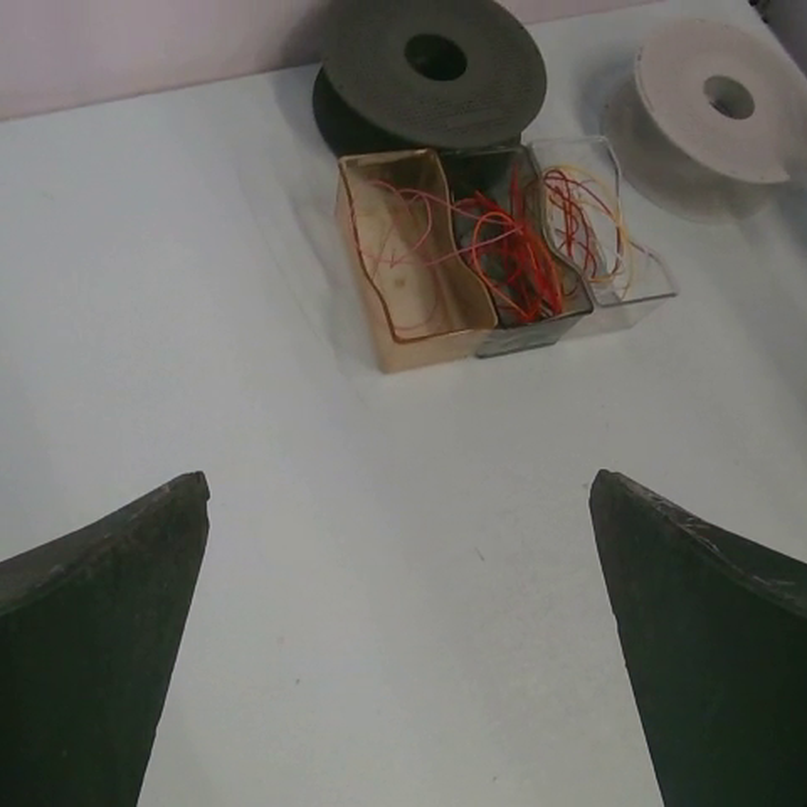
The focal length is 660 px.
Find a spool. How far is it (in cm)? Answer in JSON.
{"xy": [712, 125], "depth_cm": 59.6}
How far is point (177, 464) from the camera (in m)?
0.457
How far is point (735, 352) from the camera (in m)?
0.597
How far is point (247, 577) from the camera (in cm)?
44.0
